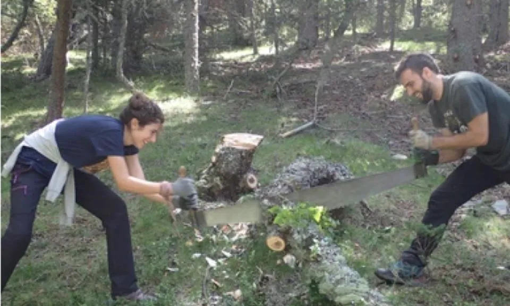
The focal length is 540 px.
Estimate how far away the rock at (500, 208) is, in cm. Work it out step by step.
Opposite edges: (491, 206), (509, 206)
Physical span ≈ 21.3 cm
Apparent span = 509 - 491 = 18 px
Depth = focal length × physical span / apparent span = 540 × 21.3 / 18 = 639.0 cm
